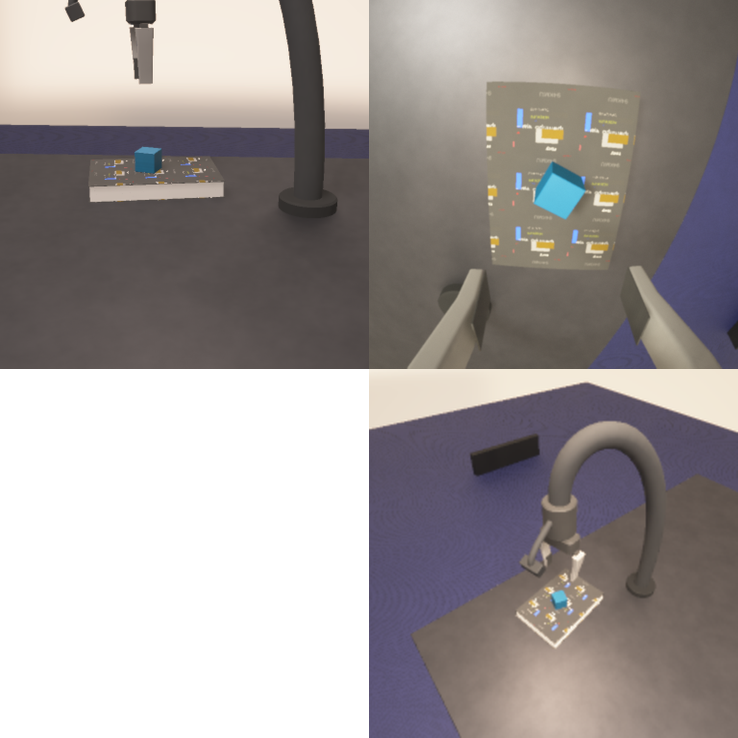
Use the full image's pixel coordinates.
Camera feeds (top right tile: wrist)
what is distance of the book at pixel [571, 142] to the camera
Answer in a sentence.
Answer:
From the lens, the book at pixel [571, 142] is about 25.2 cm away.
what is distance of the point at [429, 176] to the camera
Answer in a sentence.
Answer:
From the lens, the point at [429, 176] is about 29.4 cm away.
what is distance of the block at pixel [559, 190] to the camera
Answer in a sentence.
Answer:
From the lens, the block at pixel [559, 190] is about 23.4 cm away.
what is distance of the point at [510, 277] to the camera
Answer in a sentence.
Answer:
From the lens, the point at [510, 277] is about 35.9 cm away.
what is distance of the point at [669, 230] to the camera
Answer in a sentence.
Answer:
From the lens, the point at [669, 230] is about 33.0 cm away.
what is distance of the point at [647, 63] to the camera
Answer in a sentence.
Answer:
From the lens, the point at [647, 63] is about 24.6 cm away.
